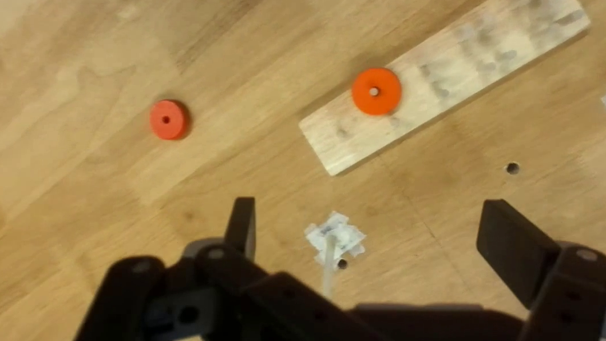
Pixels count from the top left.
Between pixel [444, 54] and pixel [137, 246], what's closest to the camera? Pixel [444, 54]
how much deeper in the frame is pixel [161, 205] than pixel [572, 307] About 0.317 m
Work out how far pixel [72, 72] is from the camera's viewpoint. About 0.405 m
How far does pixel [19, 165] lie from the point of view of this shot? About 0.436 m
